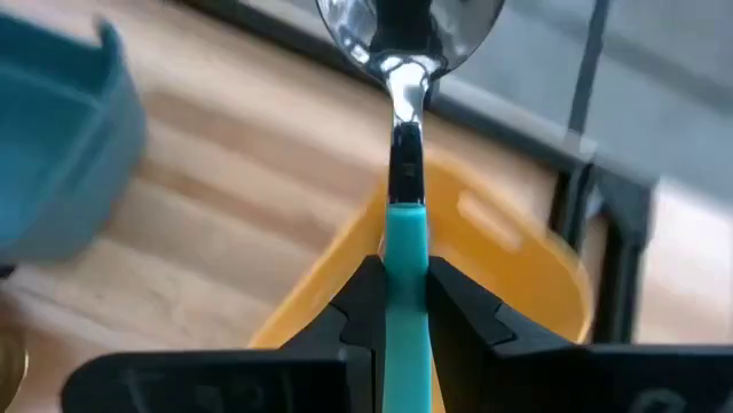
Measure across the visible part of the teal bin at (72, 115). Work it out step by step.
Real size ≈ 12.6 cm
Edges: (72, 40), (72, 255)
Apparent size = 255 - 40 = 215 px
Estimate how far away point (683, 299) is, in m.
0.312
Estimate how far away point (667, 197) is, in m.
0.336
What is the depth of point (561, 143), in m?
0.312
